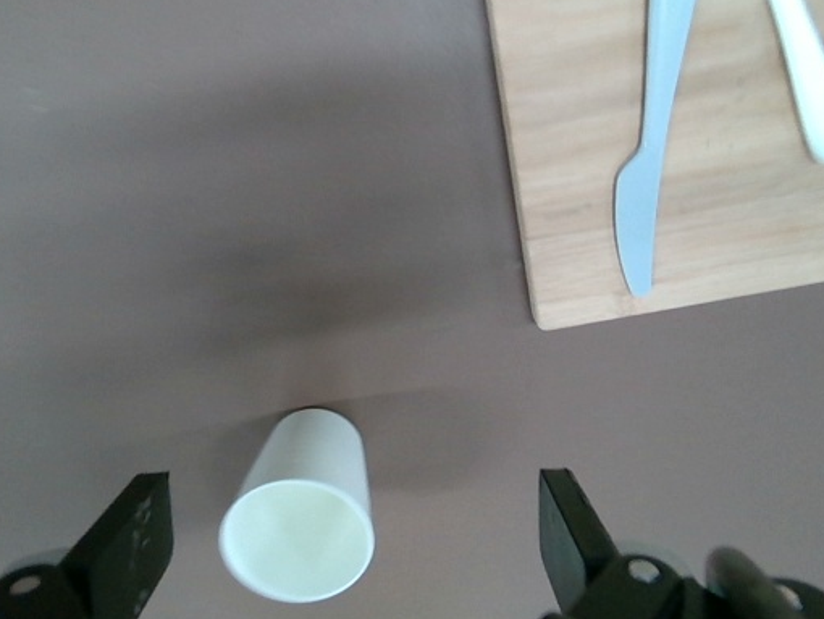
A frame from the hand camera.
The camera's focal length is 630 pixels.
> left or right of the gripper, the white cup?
left
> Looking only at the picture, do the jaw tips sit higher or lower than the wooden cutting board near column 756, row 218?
lower
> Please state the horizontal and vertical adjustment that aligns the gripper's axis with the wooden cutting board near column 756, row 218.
right by 204 millimetres, then up by 58 millimetres
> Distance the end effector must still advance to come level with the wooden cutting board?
around 172 millimetres
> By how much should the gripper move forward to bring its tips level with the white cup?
around 177 millimetres
